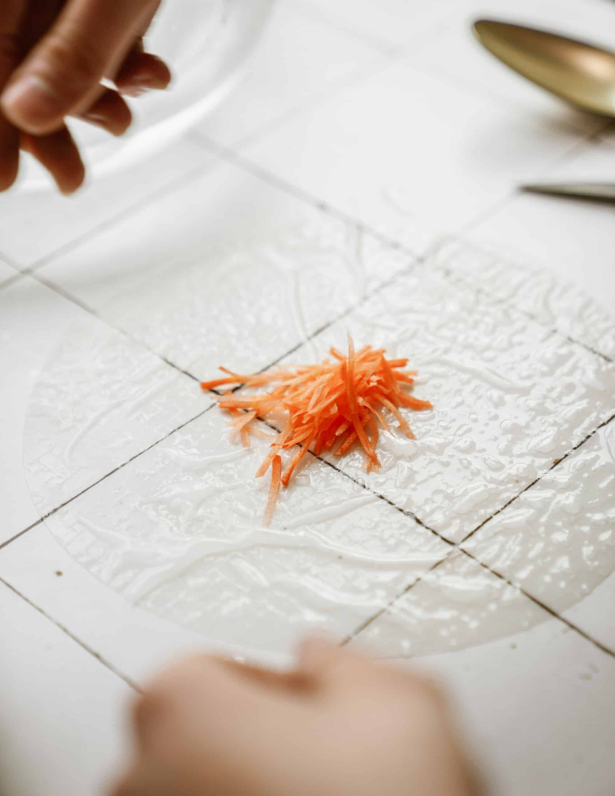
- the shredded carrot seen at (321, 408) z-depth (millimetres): 432
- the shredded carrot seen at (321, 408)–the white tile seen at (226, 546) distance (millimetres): 59
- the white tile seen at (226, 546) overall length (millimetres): 141
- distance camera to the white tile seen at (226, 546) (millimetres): 412
